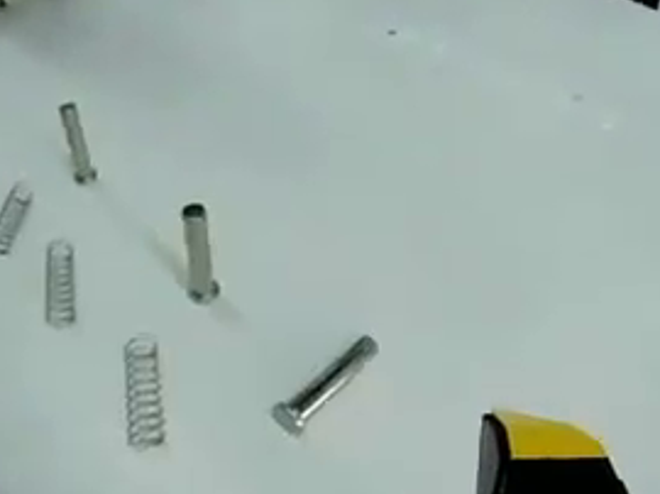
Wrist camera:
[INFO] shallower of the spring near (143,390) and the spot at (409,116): the spring near (143,390)
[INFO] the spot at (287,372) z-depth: 23.6 cm
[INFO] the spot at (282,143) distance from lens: 36.2 cm
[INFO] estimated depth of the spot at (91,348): 22.6 cm
